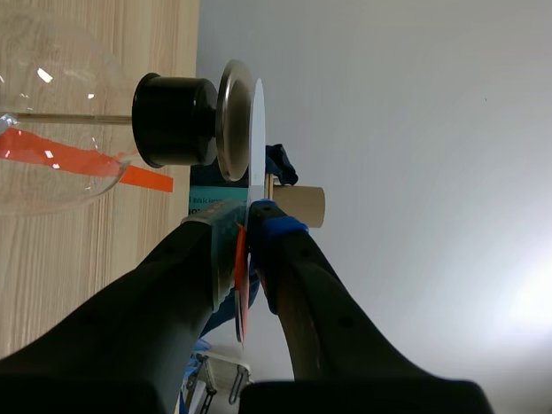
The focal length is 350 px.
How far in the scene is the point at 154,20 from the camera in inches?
15.15

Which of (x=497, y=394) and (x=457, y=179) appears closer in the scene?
(x=457, y=179)

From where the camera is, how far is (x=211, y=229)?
0.100 metres

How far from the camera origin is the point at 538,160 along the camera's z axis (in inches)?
40.87

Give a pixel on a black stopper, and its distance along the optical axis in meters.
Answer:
[173, 121], 0.132 meters

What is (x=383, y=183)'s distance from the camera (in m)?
1.149

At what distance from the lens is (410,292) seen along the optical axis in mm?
1474

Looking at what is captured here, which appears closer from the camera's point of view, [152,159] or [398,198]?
[152,159]

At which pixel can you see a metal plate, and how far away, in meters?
[232,109], 0.127 meters

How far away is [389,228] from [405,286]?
35.1 cm

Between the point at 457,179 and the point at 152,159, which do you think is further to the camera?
the point at 457,179

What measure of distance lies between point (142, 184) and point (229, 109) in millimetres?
279

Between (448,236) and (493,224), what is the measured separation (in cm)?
15.2

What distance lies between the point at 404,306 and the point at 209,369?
123.3cm

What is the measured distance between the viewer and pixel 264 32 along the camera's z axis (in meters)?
0.938

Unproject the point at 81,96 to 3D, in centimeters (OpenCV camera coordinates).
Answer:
(-15.3, -8.7, 27.0)

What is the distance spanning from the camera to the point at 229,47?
3.174ft

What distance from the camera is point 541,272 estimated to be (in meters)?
1.299

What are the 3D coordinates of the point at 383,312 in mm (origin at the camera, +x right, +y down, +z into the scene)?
(497, 489, 1601)
